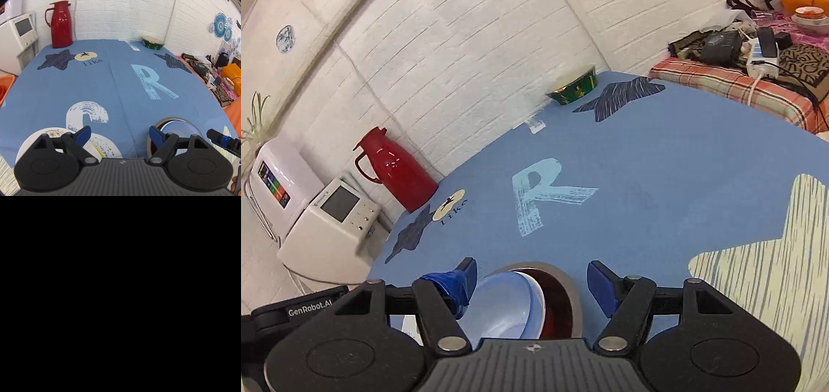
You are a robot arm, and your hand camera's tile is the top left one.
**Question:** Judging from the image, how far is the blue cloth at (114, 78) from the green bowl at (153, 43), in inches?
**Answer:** Approx. 16.7 in.

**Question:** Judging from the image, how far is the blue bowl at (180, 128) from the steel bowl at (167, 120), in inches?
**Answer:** Approx. 1.3 in.

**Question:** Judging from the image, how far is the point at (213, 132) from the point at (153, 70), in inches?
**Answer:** Approx. 14.0 in.

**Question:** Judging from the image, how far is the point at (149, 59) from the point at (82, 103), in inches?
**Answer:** Approx. 15.3 in.

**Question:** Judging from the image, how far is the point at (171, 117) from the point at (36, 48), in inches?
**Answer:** Approx. 35.0 in.

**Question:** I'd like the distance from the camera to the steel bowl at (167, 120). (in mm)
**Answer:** Approx. 217 mm.

